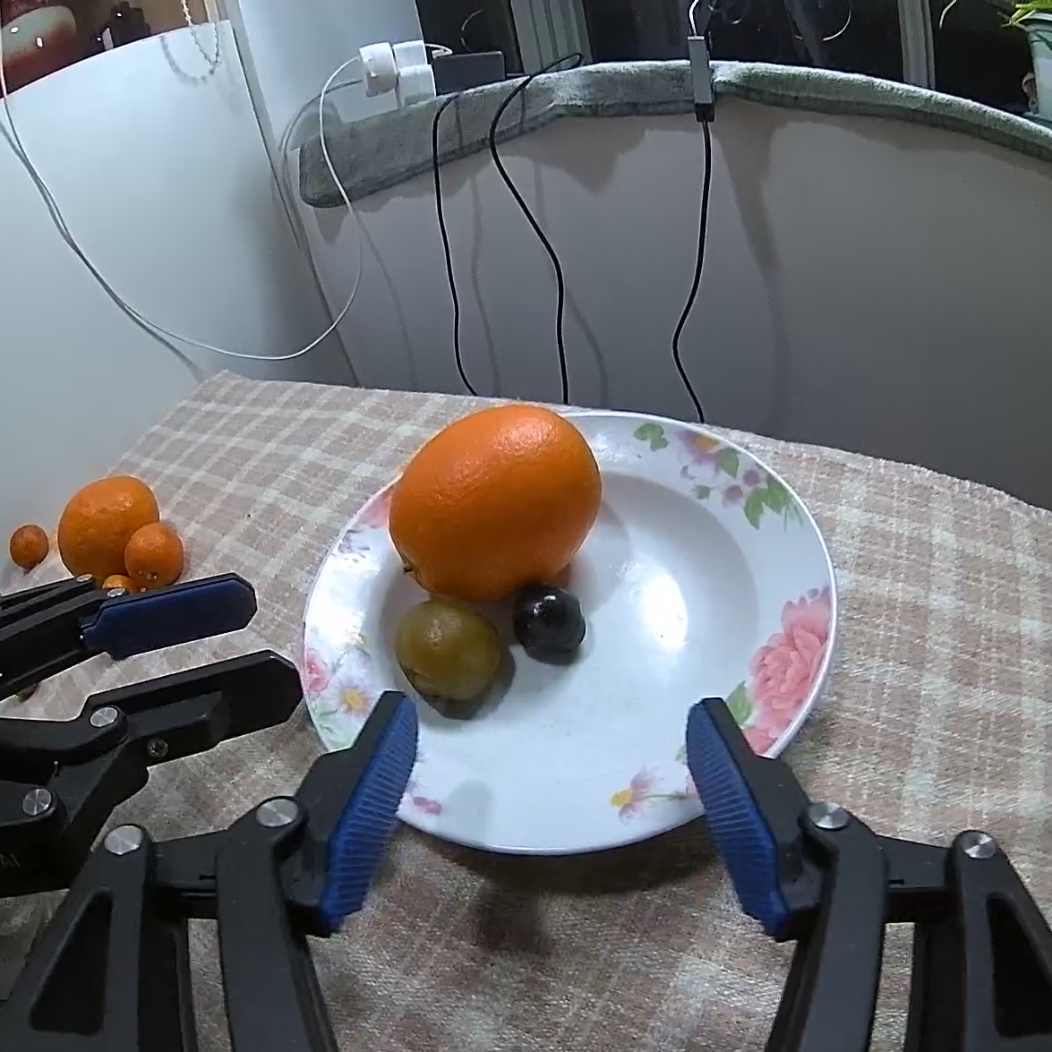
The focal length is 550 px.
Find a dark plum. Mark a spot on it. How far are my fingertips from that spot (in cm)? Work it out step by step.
Where the fingertips would meet: pixel (552, 718), depth: about 12.9 cm
Dark plum: pixel (550, 623), depth: about 17.5 cm
Ahead = object depth - fingertip depth = 17.5 - 12.9 = 4.6 cm
Right of the fingertips: about 0.0 cm
Down from the fingertips: about -1.8 cm
Straight-line distance = sqrt(ahead^2 + right^2 + down^2) = sqrt(4.6^2 + 0.0^2 + (-1.8)^2) = 4.9 cm
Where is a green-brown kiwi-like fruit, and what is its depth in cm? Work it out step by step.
Location: (447, 659)
Opposite edges: (407, 610), (490, 693)
Size in pixels = sqrt((490 - 407)^2 + (693 - 610)^2) = 117 px
True size: about 3.8 cm
Distance = focal length * true size / size in pixels = 550 * 3.8 / 117 = 17.9 cm
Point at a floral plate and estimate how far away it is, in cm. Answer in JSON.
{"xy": [722, 556], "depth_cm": 18.9}
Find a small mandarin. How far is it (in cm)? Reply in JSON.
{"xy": [154, 551], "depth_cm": 24.5}
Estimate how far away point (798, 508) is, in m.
0.176
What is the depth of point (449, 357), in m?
0.553
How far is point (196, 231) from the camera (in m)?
0.387
